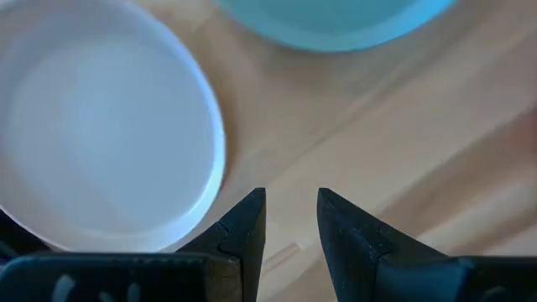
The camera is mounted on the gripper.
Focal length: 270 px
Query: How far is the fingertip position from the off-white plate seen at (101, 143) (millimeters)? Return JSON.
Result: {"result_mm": 170}
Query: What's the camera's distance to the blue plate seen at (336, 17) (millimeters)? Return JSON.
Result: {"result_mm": 171}
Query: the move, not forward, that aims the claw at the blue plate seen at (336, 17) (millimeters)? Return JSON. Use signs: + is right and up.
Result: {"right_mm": 31, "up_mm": 78}
